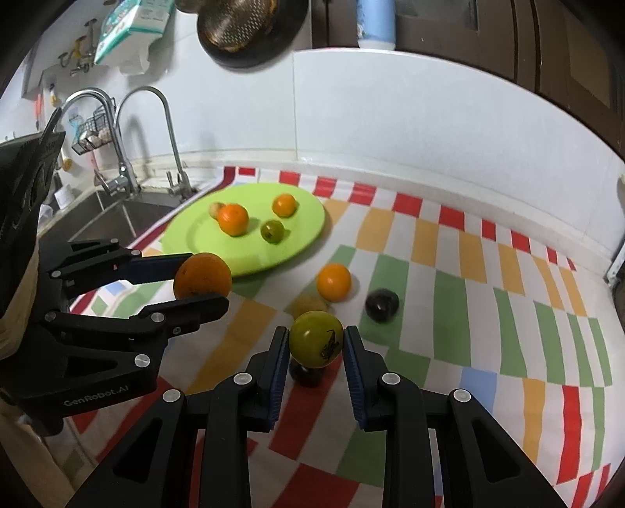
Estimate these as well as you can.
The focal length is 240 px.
the spot at column 360, row 313 distance from lens (m) ... 0.21
estimated depth of the spot at column 403, row 459 (m) ... 0.04
deeper of the spot at column 373, row 158 and the spot at column 499, row 244 ... spot at column 373, row 158
